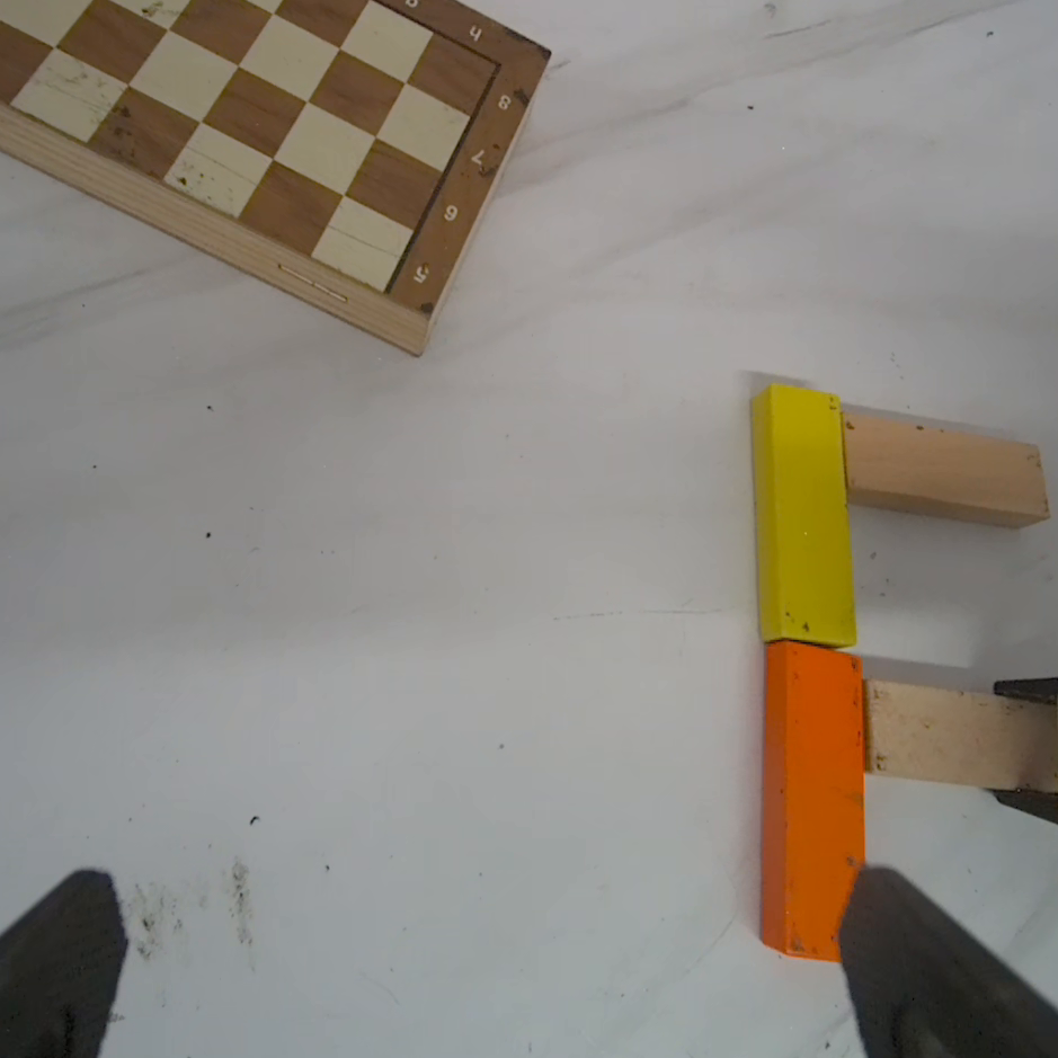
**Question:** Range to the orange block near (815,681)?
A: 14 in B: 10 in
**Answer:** B: 10 in

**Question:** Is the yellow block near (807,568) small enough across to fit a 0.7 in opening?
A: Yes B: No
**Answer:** B: No

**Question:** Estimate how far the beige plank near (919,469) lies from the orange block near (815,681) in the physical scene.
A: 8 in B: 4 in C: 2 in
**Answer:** B: 4 in

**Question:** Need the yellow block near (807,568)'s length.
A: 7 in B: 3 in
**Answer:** B: 3 in

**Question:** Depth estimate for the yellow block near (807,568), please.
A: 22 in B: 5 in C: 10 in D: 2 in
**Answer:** C: 10 in

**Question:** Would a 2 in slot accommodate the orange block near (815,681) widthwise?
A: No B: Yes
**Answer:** B: Yes

